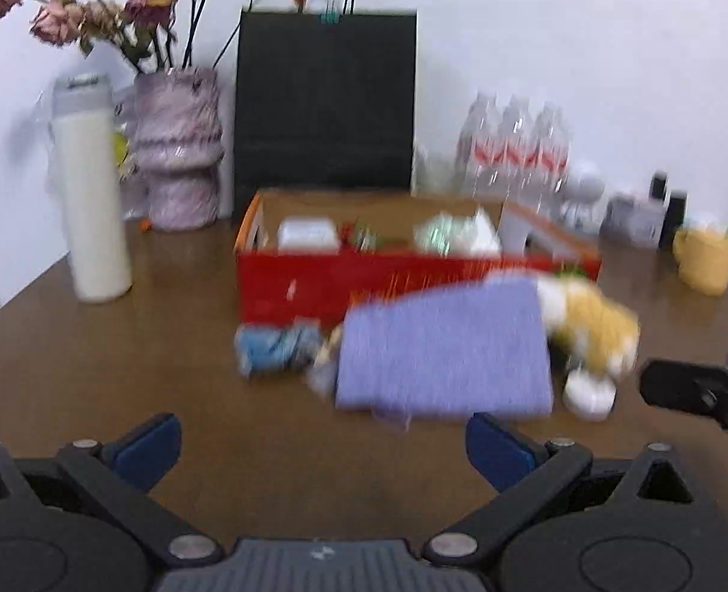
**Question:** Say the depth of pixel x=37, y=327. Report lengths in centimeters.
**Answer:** about 34.2 cm

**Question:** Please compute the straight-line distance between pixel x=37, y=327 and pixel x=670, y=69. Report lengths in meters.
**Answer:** about 1.131 m

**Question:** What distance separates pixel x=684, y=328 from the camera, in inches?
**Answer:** about 16.6 in

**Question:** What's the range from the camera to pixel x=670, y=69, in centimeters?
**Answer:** about 67.8 cm

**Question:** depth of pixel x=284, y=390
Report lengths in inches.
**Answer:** about 11.7 in

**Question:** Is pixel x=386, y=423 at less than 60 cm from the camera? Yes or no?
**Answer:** yes

